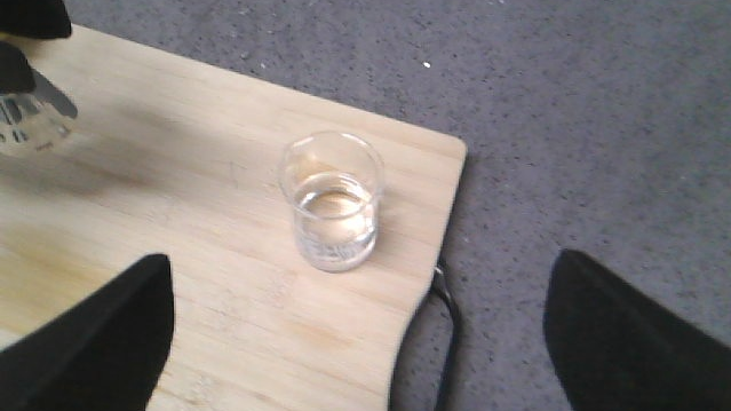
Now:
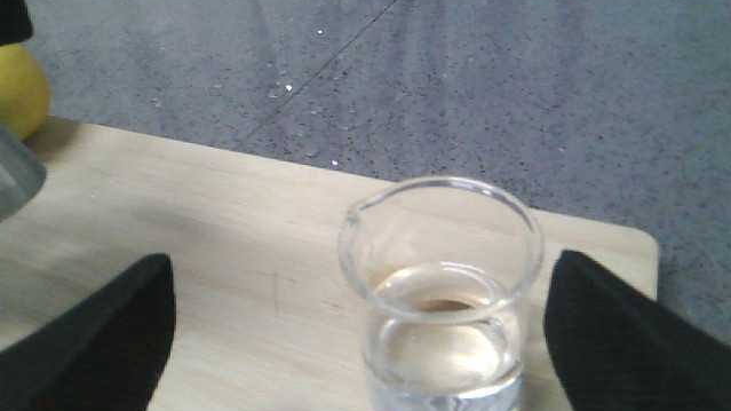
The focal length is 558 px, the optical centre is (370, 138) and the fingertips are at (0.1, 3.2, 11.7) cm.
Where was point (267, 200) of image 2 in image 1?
[217, 104]
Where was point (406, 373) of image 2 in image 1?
[315, 233]
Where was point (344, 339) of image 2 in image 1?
[279, 206]
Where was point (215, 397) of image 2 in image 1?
[205, 240]
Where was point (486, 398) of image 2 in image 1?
[355, 243]
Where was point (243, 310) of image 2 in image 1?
[213, 187]
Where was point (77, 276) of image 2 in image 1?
[90, 159]
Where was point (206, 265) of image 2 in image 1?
[182, 154]
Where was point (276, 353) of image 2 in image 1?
[238, 214]
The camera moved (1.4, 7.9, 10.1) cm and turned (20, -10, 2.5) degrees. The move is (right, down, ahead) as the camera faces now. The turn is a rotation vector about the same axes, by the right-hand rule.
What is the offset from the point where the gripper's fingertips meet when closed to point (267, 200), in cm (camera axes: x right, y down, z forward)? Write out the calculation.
Same point in image 1: (217, 104)
Lens distortion: small
Without the rotation = (217, 104) rotated by (-20, 10, -2.5) degrees = (318, 307)
Parallax in y = 307 - 200 = 107 px
Pixels from centre = 307 - 138 = 169 px
Depth = (focal length × move down - pixels from centre × move ahead) / parallax = (558 × 7.9 - 169 × 10.1) / 107 = (4408.2 - 1706.9) / 107 = 2701.3 / 107 = 25.2 cm
Right of the camera = (x - centre x) × depth / focal length = (267 - 370) × 25.2 / 558 = -4.7 cm
Down from the camera = (y - centre y) × depth / focal length = (200 - 138) × 25.2 / 558 = 2.8 cm
From the fingertips = (right, down, depth) - fingertips = (-4.7, 2.8, 25.2) - (0.1, 3.2, 11.7) = (-4.8, -0.4, 13.5) cm
Would the fingertips close on that exact spot? no
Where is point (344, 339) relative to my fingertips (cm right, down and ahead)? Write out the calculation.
Same point in image 1: (279, 206)
Lens distortion: small
Without the rotation = (279, 206) rotated by (-20, 10, -2.5) degrees = (381, 422)
Parallax in y = 422 - 339 = 83 px
Pixels from centre = 422 - 138 = 284 px
Depth = (focal length × move down - pixels from centre × move ahead) / parallax = (558 × 7.9 - 284 × 10.1) / 83 = (4408.2 - 2868.4) / 83 = 1539.8 / 83 = 18.6 cm
Right of the camera = (x - centre x) × depth / focal length = (344 - 370) × 18.6 / 558 = -0.9 cm
Down from the camera = (y - centre y) × depth / focal length = (339 - 138) × 18.6 / 558 = 6.7 cm
From the fingertips = (right, down, depth) - fingertips = (-0.9, 6.7, 18.6) - (0.1, 3.2, 11.7) = (-1.0, 3.5, 6.9) cm
Would the fingertips close on that exact spot? no
